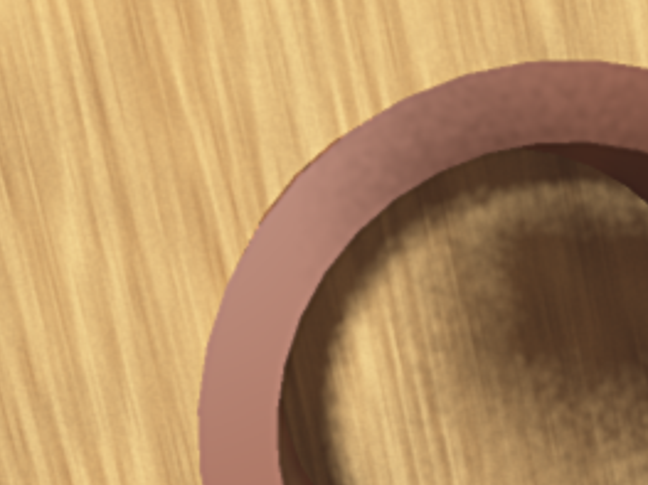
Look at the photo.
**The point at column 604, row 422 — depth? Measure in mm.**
About 206 mm.

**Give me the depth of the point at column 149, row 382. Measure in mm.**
About 204 mm.

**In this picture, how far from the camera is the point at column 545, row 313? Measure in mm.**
About 205 mm.

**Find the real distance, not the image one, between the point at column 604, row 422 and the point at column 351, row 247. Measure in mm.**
About 54 mm.

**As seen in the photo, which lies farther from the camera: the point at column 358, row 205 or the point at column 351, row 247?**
The point at column 351, row 247.

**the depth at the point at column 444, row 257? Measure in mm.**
About 204 mm.

